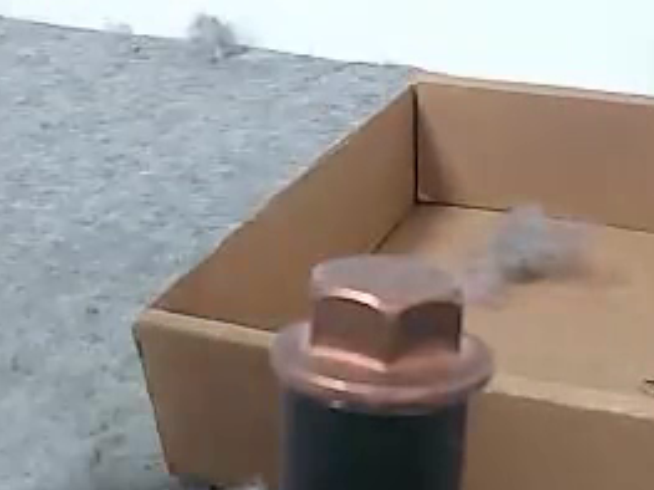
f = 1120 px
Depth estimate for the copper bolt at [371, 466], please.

approx. 10.1 centimetres

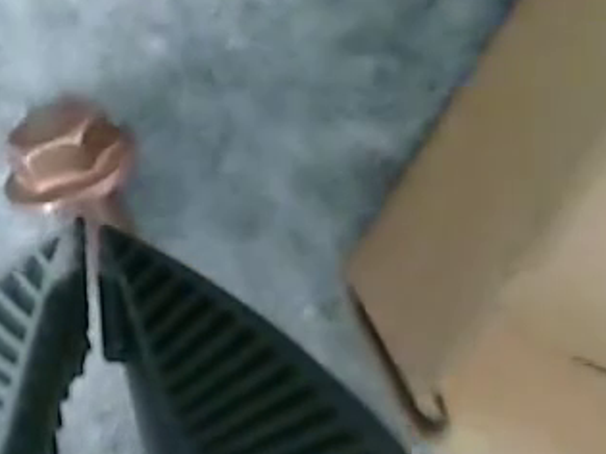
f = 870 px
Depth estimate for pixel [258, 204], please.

approx. 15.1 centimetres

